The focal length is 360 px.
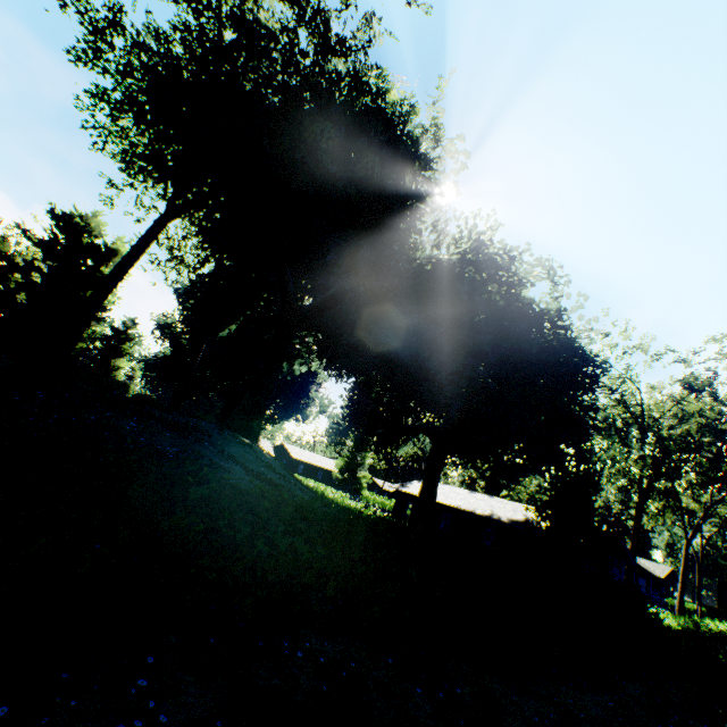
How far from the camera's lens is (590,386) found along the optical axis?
2705cm

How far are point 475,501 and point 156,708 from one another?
38209 millimetres

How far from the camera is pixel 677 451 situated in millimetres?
33594

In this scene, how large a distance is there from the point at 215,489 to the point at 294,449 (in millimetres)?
74349

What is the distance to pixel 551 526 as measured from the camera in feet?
59.2

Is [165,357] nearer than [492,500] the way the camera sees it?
No

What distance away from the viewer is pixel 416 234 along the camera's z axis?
80.3 feet

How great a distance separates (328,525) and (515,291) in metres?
21.8

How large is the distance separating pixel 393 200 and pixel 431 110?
504 inches

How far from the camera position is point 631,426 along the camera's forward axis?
30.8 m

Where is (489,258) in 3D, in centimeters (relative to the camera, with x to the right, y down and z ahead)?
(831, -696, 2408)

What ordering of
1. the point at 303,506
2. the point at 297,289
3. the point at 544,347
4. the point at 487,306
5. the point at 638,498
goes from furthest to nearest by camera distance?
the point at 638,498 > the point at 297,289 > the point at 544,347 > the point at 487,306 > the point at 303,506

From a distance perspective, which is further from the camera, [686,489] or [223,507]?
[686,489]

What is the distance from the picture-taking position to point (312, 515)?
255 inches

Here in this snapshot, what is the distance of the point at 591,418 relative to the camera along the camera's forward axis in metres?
26.6

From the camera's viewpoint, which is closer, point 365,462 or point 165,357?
point 165,357

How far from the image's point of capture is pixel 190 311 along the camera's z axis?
5503 cm

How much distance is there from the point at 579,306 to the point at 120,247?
5187 centimetres

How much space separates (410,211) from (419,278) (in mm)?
4387

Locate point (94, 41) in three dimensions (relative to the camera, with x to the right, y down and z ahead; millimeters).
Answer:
(-8107, -9718, 10969)

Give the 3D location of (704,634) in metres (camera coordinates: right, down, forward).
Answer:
(26.70, 21.19, 28.44)

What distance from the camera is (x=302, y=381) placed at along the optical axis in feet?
179

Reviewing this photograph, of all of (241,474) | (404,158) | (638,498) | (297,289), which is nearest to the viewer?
(241,474)
